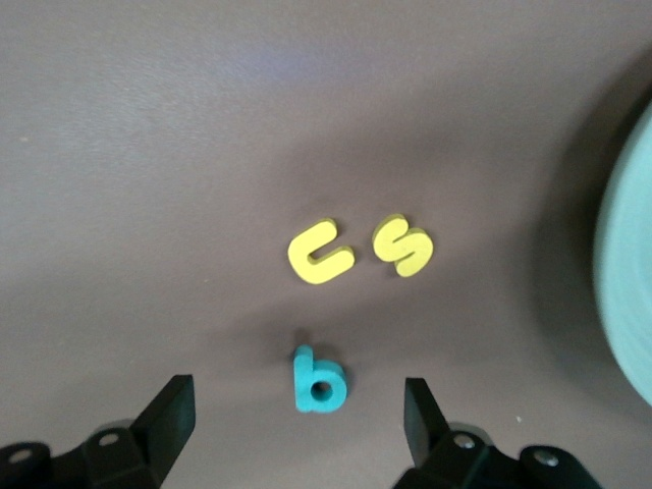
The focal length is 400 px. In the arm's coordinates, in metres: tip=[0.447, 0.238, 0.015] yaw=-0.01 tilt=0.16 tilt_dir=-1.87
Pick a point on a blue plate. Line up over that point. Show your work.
Blue plate: pixel (623, 236)
Spot straight below the gripper: (306, 367)
Error right in the picture ≈ 0.118 m
Error up in the picture ≈ 0.065 m
Picture right, in the arm's axes = (cos(yaw), sin(yaw)) = (cos(-0.01), sin(-0.01)) = (1.000, -0.010)
Picture up, in the arm's axes = (-sin(yaw), cos(yaw)) = (0.010, 1.000)
Move = error right × picture right + error up × picture up = 0.118 × (1.000, -0.010) + 0.065 × (0.010, 1.000) = (0.119, 0.064) m
New position = tip + move = (0.447, 0.238) + (0.119, 0.064) = (0.566, 0.302) m
Distance to move = √(0.119² + 0.064²) = 0.135 m
Lined up already (within 0.02 m)? 0.135 ≥ 0.02, so no
